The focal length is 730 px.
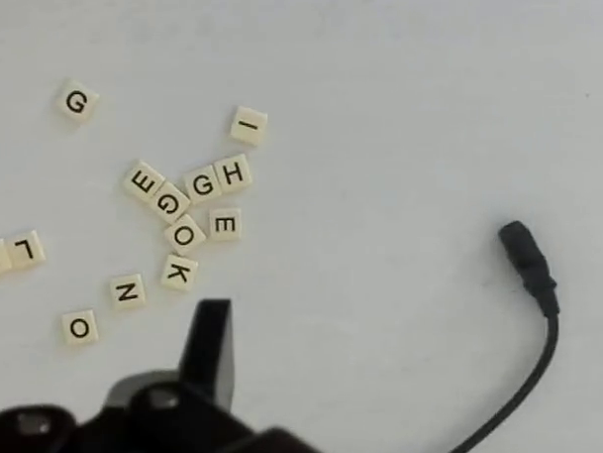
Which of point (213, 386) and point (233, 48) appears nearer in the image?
point (213, 386)

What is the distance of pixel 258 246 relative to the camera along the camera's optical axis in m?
0.431

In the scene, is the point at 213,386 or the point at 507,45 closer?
the point at 213,386

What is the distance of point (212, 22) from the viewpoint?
0.409 m

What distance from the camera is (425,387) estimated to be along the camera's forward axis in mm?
455

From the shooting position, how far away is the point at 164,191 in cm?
41.8

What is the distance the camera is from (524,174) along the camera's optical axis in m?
0.437

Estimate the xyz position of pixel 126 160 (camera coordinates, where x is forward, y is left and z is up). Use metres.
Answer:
(0.417, 0.101, 0.038)

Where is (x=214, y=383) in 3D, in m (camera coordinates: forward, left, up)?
(0.126, 0.015, -0.027)

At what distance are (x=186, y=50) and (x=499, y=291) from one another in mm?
236

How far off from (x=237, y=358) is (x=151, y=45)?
191 millimetres

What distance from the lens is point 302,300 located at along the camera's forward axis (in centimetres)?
43.9

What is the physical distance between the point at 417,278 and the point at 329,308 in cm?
5.7

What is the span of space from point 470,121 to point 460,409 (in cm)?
18.0

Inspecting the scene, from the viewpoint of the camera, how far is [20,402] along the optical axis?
43.7cm

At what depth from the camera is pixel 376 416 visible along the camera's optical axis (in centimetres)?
45.6

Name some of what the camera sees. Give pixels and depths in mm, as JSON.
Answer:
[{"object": "tabletop", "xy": [409, 61], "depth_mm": 421}]

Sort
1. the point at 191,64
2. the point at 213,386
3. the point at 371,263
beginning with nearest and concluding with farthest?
the point at 213,386 < the point at 191,64 < the point at 371,263
